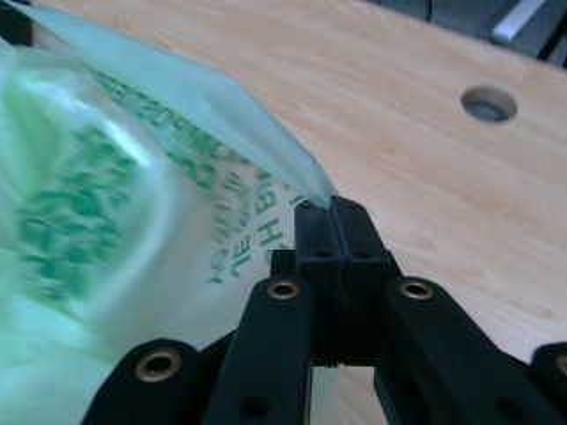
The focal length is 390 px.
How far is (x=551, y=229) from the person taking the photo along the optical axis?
0.280m

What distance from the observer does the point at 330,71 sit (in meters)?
0.391

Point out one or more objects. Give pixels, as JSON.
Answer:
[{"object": "film", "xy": [303, 172]}, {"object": "bag", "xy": [46, 222]}]

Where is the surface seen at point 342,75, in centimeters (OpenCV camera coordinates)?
(6.0, -13.8, 38.6)

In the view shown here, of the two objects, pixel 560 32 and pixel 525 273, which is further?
pixel 560 32

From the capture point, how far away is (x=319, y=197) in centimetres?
12.4

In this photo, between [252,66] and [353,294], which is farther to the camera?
[252,66]

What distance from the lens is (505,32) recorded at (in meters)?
1.339

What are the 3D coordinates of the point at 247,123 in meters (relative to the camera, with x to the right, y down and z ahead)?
(-0.013, -0.031, 0.135)

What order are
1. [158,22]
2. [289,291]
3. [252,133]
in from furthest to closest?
1. [158,22]
2. [252,133]
3. [289,291]

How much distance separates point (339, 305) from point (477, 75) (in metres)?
0.378

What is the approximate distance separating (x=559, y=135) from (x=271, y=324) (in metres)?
0.367

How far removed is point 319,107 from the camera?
0.364 metres

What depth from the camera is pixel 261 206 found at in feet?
0.474

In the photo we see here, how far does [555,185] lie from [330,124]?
0.189m

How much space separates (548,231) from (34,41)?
0.346 m

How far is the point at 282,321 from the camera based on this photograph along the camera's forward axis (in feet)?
0.210

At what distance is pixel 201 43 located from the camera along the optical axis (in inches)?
16.95
